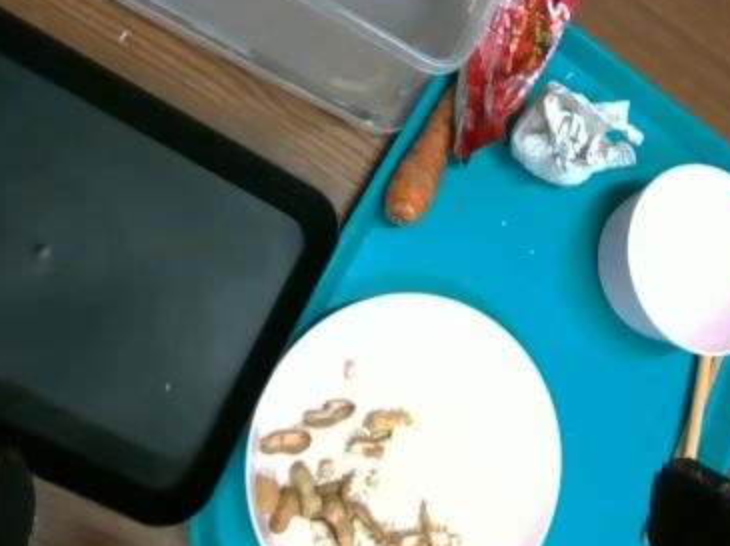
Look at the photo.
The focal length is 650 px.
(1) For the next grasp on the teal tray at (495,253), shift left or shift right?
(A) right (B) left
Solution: A
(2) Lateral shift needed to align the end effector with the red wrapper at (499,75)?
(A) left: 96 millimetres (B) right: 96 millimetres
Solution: B
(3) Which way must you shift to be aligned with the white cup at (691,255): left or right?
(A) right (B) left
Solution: A
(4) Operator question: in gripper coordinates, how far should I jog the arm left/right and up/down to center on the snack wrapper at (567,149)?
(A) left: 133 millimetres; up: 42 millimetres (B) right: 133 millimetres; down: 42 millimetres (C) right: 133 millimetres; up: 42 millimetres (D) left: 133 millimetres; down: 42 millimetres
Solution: B
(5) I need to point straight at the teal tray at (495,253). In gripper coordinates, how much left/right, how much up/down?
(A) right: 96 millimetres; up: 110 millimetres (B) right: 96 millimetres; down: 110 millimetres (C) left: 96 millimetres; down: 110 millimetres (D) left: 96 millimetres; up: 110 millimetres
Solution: B
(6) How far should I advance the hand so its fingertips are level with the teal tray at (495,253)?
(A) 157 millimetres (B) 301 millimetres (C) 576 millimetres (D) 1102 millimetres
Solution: B
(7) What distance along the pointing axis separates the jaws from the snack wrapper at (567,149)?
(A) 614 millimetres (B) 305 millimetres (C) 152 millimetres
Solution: B
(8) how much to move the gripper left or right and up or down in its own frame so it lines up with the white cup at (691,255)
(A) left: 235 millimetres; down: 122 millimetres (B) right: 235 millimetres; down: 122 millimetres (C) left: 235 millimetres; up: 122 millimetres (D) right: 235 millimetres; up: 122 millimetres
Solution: B
